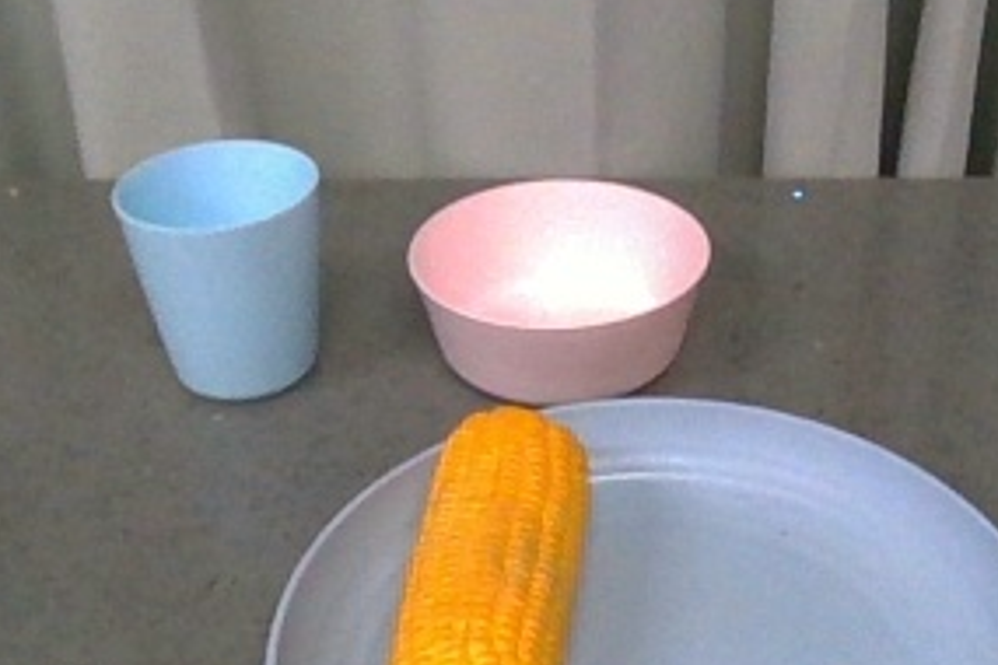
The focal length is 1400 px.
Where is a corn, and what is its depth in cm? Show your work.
Pixel: (488, 596)
Edges: (401, 619), (562, 652)
Span in pixels = √((562 − 401)² + (652 − 619)²) = 164 px
Physical span ≈ 4.5 cm
Distance from the camera = focal length × physical span / span in pixels = 1400 × 4.5 / 164 = 38.4 cm
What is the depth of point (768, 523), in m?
0.470
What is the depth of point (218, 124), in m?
0.704
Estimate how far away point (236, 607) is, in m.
0.453
